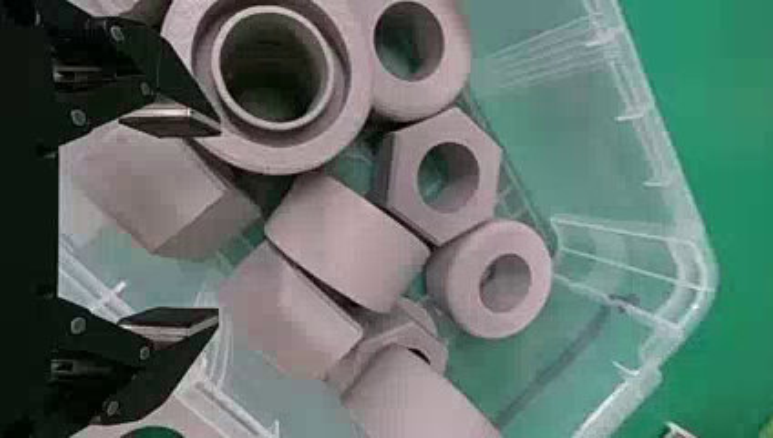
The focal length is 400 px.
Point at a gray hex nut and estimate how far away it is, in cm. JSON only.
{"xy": [449, 135], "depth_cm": 27.7}
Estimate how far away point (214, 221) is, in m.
0.206
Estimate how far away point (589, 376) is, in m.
0.273
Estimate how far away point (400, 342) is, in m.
0.289
